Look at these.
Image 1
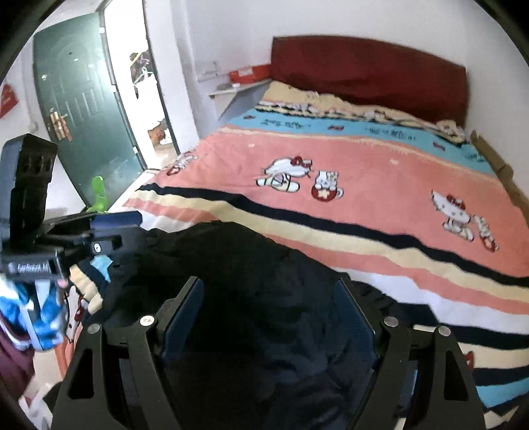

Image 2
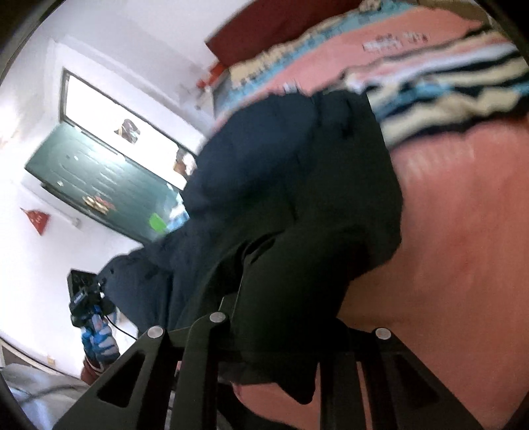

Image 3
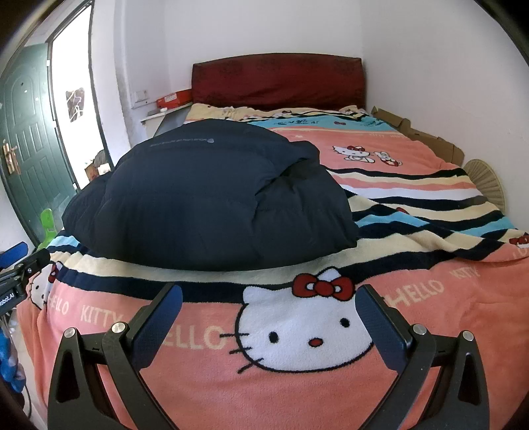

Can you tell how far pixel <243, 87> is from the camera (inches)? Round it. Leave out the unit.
54
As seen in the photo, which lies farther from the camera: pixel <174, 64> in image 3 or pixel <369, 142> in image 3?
pixel <174, 64> in image 3
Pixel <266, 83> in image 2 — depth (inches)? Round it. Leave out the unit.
36
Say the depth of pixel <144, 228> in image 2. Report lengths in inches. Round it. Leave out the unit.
75
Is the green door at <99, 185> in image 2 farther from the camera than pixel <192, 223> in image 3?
Yes
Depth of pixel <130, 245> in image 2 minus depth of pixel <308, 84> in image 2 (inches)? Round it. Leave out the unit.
51
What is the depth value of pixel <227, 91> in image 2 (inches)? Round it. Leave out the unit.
60
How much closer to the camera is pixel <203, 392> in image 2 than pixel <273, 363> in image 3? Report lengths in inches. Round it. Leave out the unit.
5
